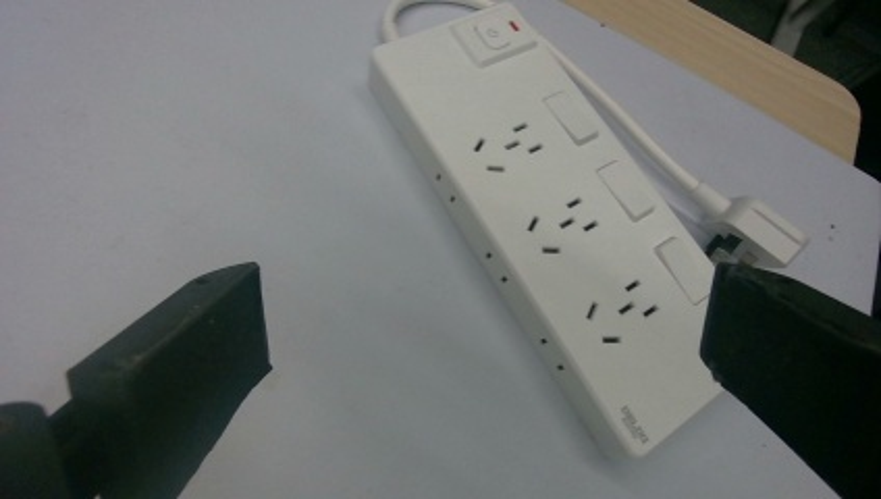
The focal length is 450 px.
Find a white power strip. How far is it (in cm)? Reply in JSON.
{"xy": [541, 221], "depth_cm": 19.8}
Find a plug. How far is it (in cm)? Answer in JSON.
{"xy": [755, 231], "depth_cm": 20.5}
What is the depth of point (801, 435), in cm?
7.1
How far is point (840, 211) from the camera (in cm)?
26.0
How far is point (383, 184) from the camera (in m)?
0.219
